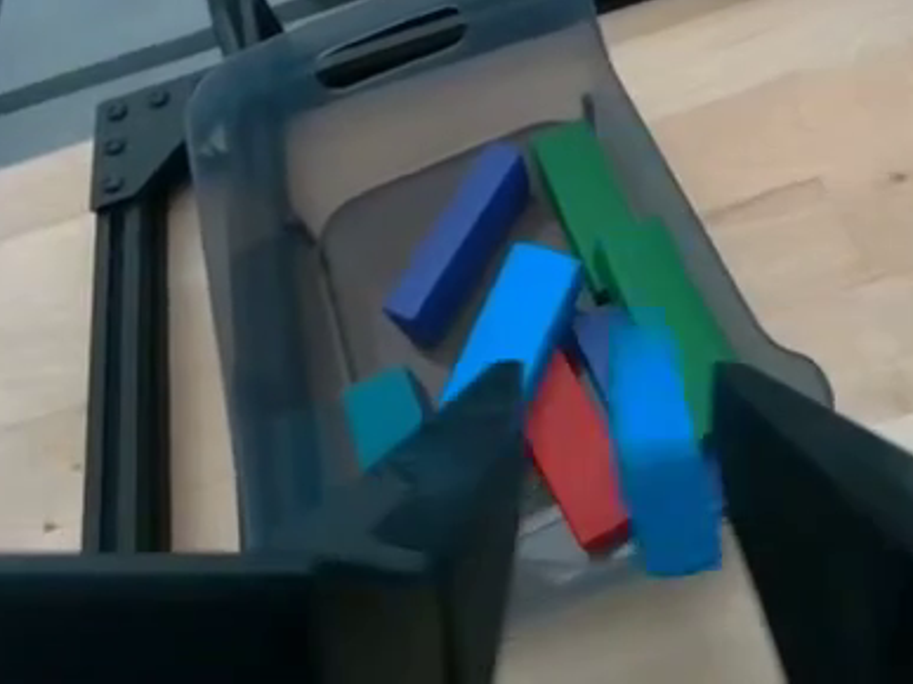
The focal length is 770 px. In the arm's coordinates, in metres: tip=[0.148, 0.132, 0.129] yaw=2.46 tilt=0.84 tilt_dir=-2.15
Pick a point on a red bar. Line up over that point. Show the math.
Red bar: at (572, 454)
Going straight down, the gripper lands at: (632, 547)
Gap right in the picture ≈ -0.017 m
Gap up in the picture ≈ 0.024 m
Picture right, in the arm's axes = (cos(yaw), sin(yaw)) = (cos(2.46), sin(2.46)) = (-0.777, 0.630)
Picture up, in the arm's axes = (-sin(yaw), cos(yaw)) = (-0.630, -0.777)
Move = gap right × picture right + gap up × picture up = -0.017 × (-0.777, 0.630) + 0.024 × (-0.630, -0.777) = (-0.002, -0.029) m
Goal = tip + move = (0.148, 0.132) + (-0.002, -0.029) = (0.146, 0.103) m
Length of the move = √((-0.002)² + (-0.029)²) = 0.029 m
Lined up before the move (within 0.02 m)? 0.029 ≥ 0.02, so no
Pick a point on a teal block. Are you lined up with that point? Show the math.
Teal block: at (378, 413)
Going straight down, the gripper lands at: (632, 547)
Gap right in the picture ≈ -0.082 m
Gap up in the picture ≈ 0.043 m
Picture right, in the arm's axes = (cos(yaw), sin(yaw)) = (cos(2.46), sin(2.46)) = (-0.777, 0.630)
Picture up, in the arm's axes = (-sin(yaw), cos(yaw)) = (-0.630, -0.777)
Move = gap right × picture right + gap up × picture up = -0.082 × (-0.777, 0.630) + 0.043 × (-0.630, -0.777) = (0.037, -0.085) m
Goal = tip + move = (0.148, 0.132) + (0.037, -0.085) = (0.185, 0.047) m
Length of the move = √(0.037² + (-0.085)²) = 0.093 m
Lined up (within 0.02 m)? 0.093 ≥ 0.02, so no
